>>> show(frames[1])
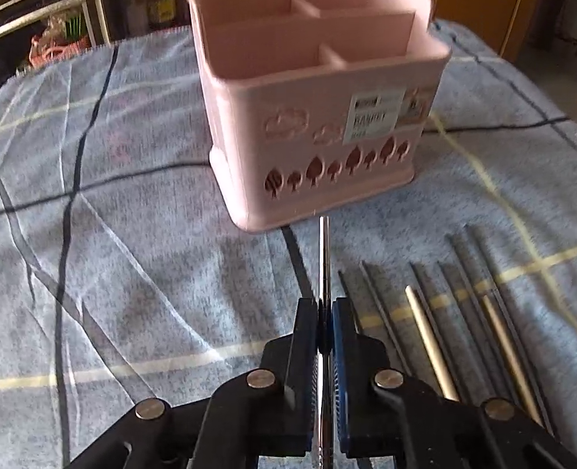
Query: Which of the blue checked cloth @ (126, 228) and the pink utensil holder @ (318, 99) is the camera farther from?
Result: The blue checked cloth
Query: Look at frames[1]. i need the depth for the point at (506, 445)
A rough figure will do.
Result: 5 cm
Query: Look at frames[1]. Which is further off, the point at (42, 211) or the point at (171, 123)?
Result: The point at (171, 123)
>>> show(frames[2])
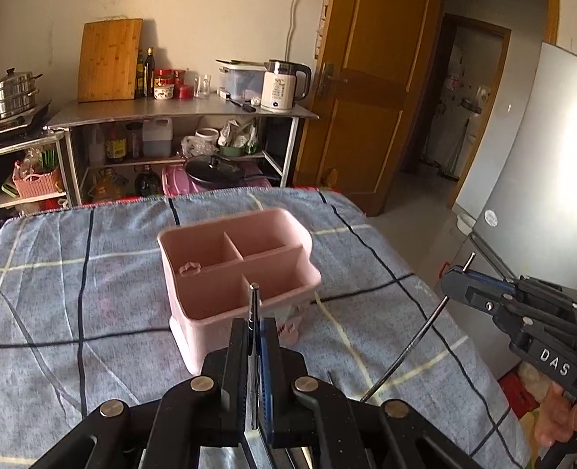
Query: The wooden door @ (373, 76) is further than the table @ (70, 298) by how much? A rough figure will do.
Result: 109 cm
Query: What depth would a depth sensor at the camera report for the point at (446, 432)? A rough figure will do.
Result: 27 cm
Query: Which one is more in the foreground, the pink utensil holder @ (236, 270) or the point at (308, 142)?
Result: The pink utensil holder @ (236, 270)
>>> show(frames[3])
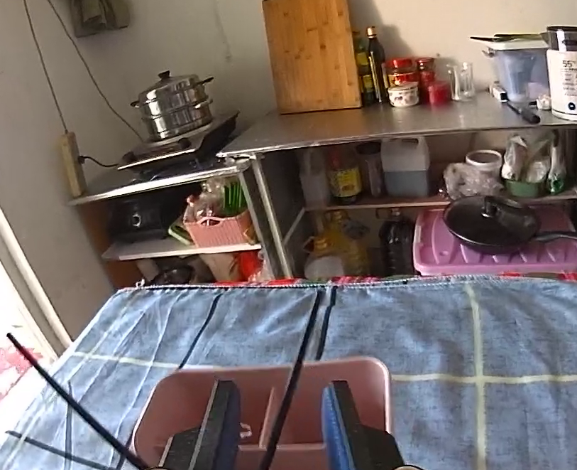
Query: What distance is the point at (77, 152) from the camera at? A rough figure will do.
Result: 148 cm
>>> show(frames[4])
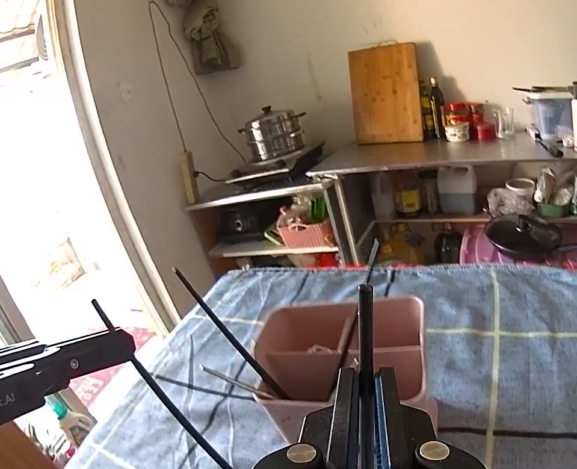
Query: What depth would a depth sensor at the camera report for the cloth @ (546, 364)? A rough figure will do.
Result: 33 cm
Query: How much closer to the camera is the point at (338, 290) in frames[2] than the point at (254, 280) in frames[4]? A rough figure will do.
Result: 29 cm
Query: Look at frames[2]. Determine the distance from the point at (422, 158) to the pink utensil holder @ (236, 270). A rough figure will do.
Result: 353 cm
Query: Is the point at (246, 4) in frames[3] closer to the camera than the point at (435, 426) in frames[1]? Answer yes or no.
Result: No
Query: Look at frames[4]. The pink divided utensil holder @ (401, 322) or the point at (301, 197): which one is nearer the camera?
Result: The pink divided utensil holder @ (401, 322)
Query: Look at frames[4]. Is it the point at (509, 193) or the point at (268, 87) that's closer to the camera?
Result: The point at (509, 193)
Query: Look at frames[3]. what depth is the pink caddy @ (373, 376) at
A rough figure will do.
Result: 24 cm
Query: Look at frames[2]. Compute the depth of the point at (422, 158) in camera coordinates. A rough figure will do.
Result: 323 cm
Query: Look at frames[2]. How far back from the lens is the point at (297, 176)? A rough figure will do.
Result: 164 cm
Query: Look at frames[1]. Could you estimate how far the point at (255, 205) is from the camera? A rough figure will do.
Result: 23 cm
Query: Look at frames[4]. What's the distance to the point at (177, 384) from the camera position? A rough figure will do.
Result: 51 cm
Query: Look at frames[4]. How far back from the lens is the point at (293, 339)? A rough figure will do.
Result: 36 cm
